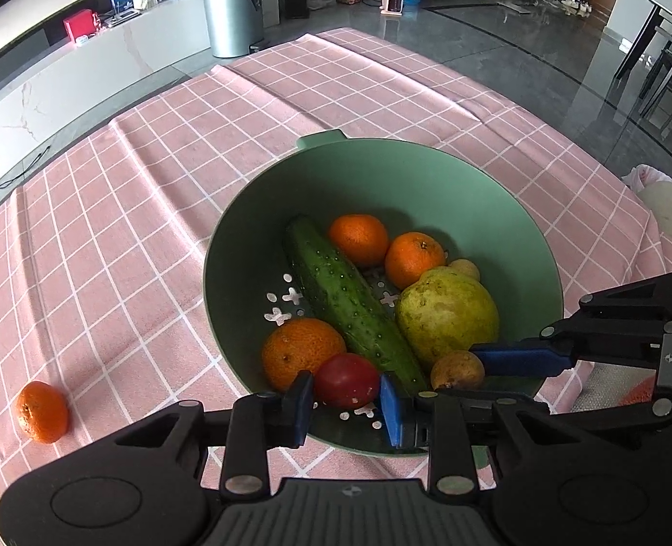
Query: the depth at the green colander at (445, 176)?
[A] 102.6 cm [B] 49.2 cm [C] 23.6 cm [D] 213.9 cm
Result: C
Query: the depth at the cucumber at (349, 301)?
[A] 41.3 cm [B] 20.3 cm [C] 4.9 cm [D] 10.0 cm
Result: B
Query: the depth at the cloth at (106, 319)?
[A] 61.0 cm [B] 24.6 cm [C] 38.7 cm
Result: B
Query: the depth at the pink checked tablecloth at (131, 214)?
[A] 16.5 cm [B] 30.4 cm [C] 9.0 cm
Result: B
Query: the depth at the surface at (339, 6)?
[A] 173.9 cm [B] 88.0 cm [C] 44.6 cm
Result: A
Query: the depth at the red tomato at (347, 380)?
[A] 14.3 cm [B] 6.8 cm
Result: A
